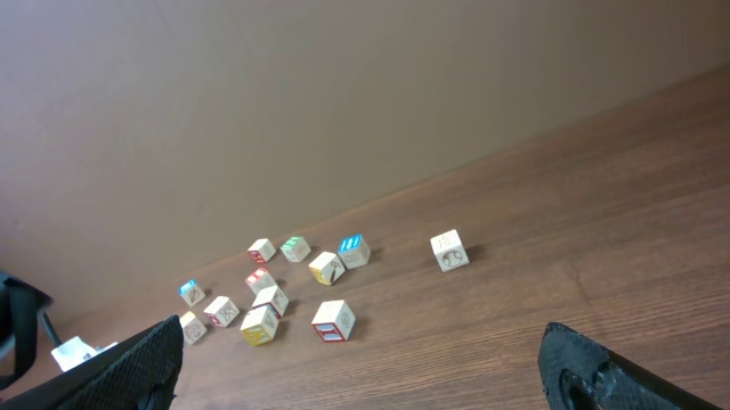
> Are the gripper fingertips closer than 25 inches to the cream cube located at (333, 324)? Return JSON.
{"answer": true}
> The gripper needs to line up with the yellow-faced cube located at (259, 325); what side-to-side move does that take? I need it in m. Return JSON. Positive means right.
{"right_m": -0.12}
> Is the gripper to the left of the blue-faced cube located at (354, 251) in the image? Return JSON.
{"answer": false}
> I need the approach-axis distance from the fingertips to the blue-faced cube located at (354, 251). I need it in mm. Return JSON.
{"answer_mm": 334}
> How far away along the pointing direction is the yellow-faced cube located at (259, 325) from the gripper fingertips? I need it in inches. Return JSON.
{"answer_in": 10}
